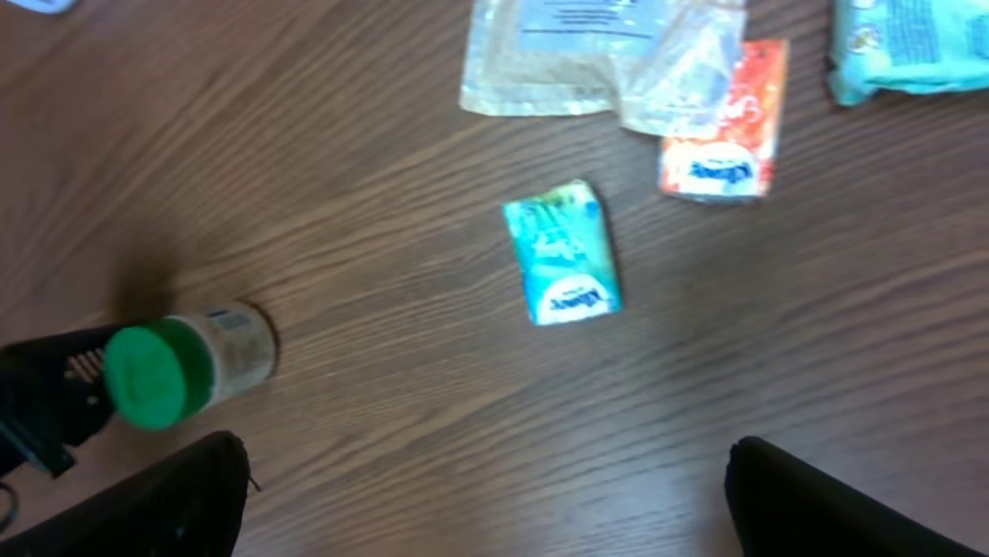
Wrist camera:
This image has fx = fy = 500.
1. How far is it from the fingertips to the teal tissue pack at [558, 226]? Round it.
7in
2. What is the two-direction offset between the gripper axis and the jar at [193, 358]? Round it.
left: 7in; down: 4in
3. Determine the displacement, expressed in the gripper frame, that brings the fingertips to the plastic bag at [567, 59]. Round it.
right: 2in; up: 3in; forward: 8in
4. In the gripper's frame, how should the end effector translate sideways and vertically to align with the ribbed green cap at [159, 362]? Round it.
left: 8in; down: 4in
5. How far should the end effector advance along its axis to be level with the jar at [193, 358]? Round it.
8in
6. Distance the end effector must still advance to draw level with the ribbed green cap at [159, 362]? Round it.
7in
